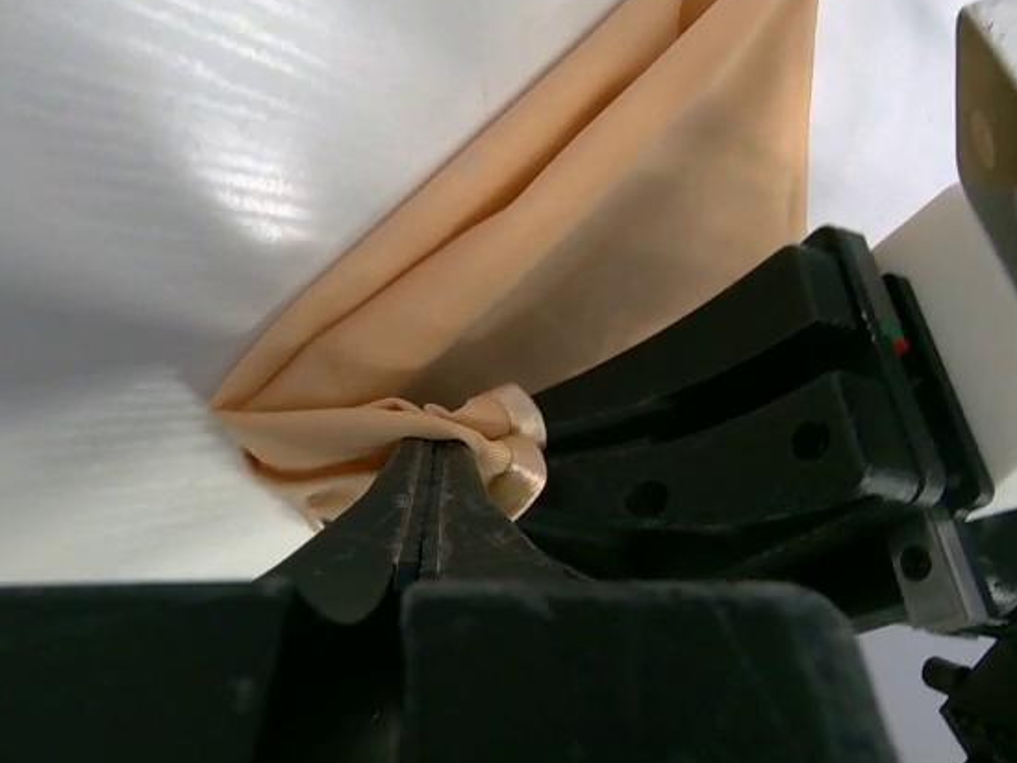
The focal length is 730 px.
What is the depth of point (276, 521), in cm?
18.3
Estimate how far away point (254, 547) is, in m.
0.184
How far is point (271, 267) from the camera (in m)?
0.140
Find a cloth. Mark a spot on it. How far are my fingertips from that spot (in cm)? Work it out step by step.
Where the fingertips would meet: at (436, 448), depth ≈ 14.9 cm
Cloth: at (638, 178), depth ≈ 18.8 cm
Forward = object depth - fingertip depth = 18.8 - 14.9 = 3.9 cm
Right of the fingertips ≈ 5.1 cm
Down from the fingertips ≈ -6.6 cm
Straight-line distance = √(forward² + right² + down²) = √(3.9² + 5.1² + (-6.6)²) = 9.2 cm
